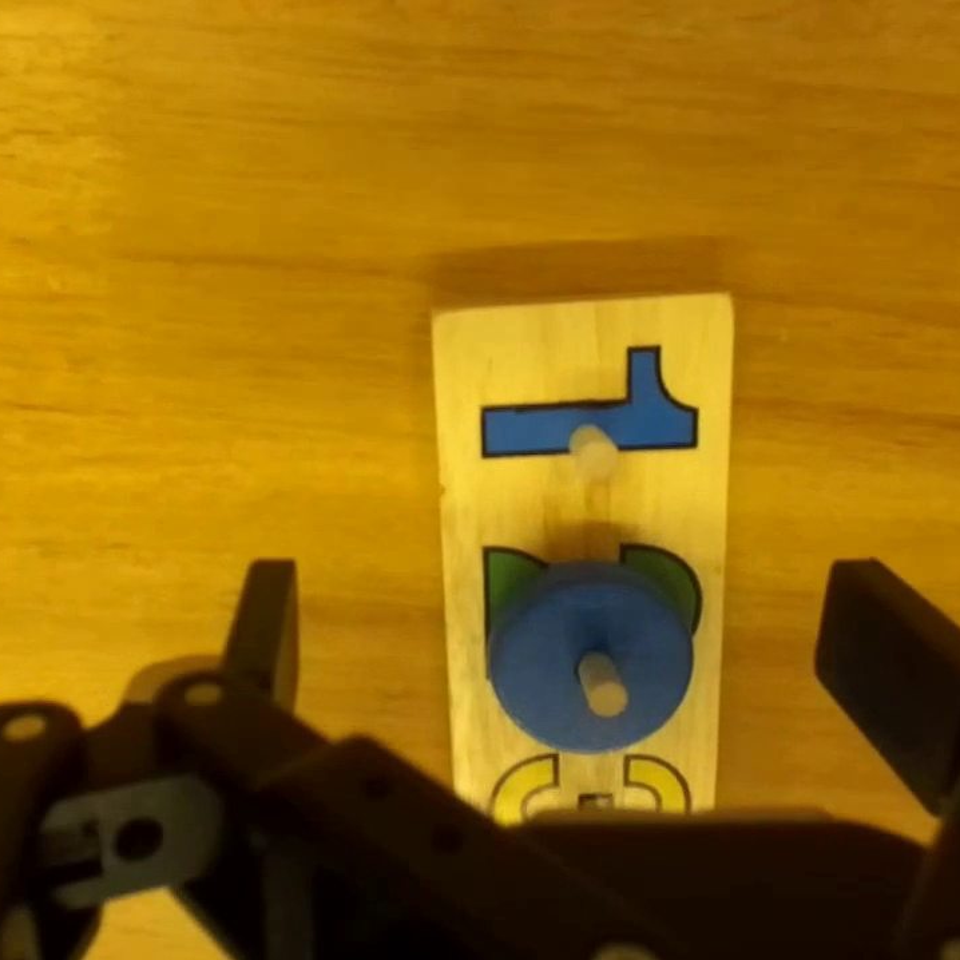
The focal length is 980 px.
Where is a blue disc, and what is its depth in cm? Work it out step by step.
Pixel: (586, 610)
Opposite edges: (522, 727), (660, 589)
Apparent size = sqrt((660 - 522)^2 + (727 - 589)^2) = 195 px
Physical size: about 3.8 cm
Distance from the camera = focal length * physical size / apparent size = 980 * 3.8 / 195 = 19.1 cm
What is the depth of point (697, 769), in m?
0.208
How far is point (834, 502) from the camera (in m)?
0.194
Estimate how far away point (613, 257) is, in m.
0.182
